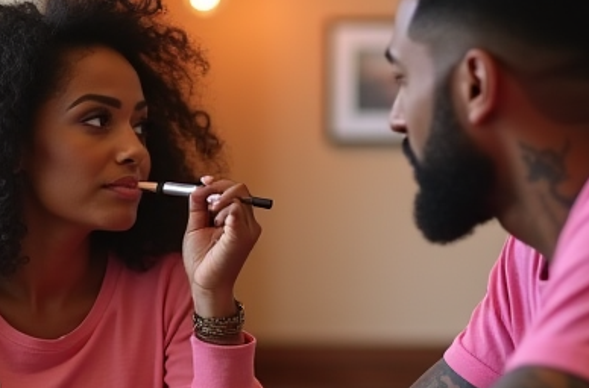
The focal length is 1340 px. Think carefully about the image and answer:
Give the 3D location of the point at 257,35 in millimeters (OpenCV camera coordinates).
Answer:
(-127, -537, 4556)

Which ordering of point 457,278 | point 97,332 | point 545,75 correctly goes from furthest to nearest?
point 457,278 > point 97,332 > point 545,75

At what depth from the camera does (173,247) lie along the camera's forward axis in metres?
2.04

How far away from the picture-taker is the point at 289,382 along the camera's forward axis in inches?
175

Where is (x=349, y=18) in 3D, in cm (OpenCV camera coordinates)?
(18, -59, 452)

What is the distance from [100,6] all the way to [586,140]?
100 cm

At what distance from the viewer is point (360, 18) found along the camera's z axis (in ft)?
14.8

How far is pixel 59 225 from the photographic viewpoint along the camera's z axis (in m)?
1.99

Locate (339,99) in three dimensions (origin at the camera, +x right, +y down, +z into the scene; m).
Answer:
(0.15, -0.32, 4.52)

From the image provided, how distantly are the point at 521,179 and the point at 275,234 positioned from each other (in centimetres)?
322

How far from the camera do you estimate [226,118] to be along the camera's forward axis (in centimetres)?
455

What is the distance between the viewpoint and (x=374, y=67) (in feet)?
14.8

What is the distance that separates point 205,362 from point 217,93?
2.83m

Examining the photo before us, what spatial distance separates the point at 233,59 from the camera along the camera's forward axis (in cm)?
455

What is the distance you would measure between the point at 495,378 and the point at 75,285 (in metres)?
0.69

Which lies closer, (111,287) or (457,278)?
(111,287)

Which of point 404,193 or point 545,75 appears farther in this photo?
point 404,193

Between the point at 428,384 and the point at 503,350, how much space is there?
0.35ft

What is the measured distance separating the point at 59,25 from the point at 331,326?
2650 millimetres

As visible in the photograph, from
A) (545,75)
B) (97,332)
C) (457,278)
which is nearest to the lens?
(545,75)

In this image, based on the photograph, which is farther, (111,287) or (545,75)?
(111,287)

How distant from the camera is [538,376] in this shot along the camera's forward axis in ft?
3.58

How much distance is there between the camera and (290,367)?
4.49m
